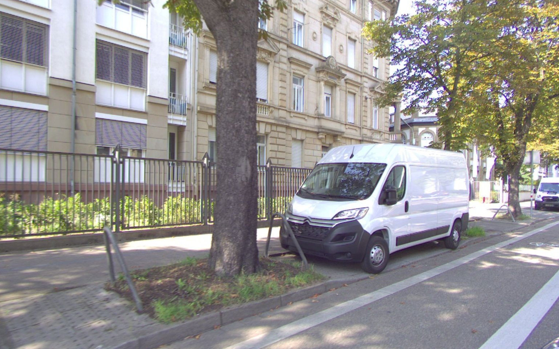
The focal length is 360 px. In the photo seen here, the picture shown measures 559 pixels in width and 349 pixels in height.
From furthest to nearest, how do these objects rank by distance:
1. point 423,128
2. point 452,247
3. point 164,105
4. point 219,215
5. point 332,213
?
point 423,128 → point 164,105 → point 452,247 → point 332,213 → point 219,215

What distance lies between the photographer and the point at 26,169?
1176cm

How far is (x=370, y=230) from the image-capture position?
254 inches

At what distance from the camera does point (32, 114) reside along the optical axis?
38.8 feet

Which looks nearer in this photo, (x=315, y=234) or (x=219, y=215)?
(x=219, y=215)

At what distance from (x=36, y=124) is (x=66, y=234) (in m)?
6.54

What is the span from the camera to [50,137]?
12154 millimetres

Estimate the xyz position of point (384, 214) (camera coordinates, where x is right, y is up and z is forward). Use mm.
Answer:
(1912, -714, 6765)

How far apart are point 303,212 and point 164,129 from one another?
10457 millimetres

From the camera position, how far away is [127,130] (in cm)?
1428

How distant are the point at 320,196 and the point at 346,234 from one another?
104 centimetres

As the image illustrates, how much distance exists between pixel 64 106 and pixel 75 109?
1.20 ft

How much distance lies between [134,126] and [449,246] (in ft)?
39.6

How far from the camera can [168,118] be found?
1569 centimetres

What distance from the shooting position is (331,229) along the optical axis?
6433mm

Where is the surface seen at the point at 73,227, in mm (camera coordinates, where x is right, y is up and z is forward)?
(-4787, -1180, 8001)

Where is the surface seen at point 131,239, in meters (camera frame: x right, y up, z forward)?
(-3.47, -1.47, 8.17)

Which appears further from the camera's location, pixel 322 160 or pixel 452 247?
pixel 452 247

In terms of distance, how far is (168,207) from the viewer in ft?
31.9

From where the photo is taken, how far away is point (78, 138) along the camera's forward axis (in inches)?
505

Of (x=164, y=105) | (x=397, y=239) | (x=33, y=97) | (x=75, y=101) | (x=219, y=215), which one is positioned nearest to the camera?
(x=219, y=215)

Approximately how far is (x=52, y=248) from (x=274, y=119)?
1456 cm
